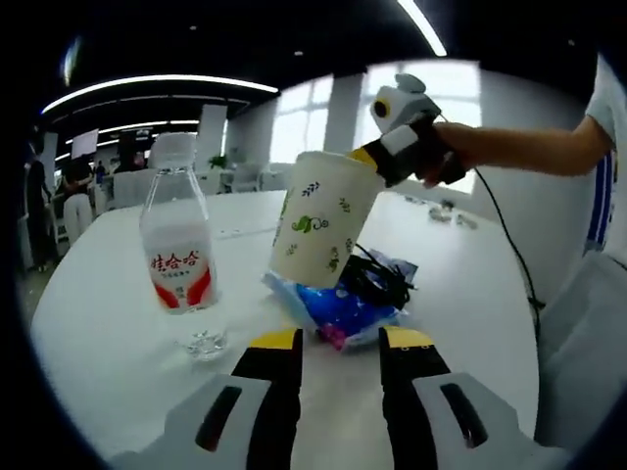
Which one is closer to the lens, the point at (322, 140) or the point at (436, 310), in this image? point at (436, 310)
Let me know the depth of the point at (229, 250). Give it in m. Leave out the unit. 0.35
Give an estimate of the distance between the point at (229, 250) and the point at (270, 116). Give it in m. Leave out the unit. 4.62
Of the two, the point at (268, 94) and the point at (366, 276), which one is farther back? point at (268, 94)
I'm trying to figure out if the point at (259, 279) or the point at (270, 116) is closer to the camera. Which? point at (259, 279)
